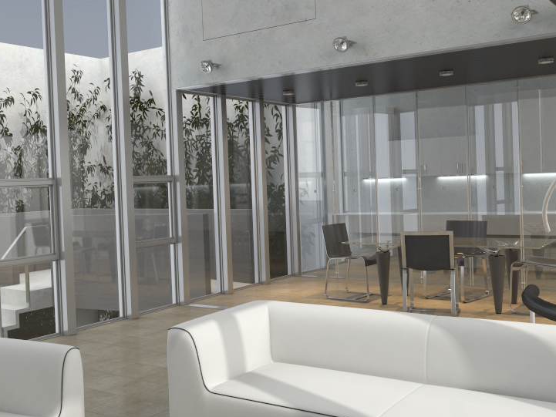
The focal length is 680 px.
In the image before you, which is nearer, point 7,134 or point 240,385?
point 240,385

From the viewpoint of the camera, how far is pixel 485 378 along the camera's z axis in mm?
3644

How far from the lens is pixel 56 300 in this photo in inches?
274

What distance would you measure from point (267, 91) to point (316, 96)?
1.08 m

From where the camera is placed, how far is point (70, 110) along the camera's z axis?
280 inches

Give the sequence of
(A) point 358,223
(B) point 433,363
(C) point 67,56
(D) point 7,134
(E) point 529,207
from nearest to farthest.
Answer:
(B) point 433,363
(D) point 7,134
(C) point 67,56
(E) point 529,207
(A) point 358,223

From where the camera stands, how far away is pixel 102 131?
7487mm

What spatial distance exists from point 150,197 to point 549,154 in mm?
4965

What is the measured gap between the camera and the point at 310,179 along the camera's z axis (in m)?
10.6

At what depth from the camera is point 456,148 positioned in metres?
9.35

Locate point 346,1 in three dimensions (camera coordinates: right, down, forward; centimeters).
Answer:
(70, -213, 705)

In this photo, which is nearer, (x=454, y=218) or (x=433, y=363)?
(x=433, y=363)

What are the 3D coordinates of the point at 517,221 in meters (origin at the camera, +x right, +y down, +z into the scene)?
(3.05, 0.17, 8.94)

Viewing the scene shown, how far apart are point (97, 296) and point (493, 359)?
4.90m

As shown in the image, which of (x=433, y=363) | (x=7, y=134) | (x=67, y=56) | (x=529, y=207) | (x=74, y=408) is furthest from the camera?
(x=529, y=207)

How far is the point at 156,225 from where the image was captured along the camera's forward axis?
822cm

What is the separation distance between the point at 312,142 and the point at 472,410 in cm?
747

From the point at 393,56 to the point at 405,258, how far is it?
2.14 meters

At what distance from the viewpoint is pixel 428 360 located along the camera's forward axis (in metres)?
3.81

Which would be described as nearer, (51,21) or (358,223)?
(51,21)

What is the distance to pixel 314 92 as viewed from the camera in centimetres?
939

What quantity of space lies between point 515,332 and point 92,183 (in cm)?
504

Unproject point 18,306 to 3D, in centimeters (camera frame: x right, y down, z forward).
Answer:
(-253, 96, 657)
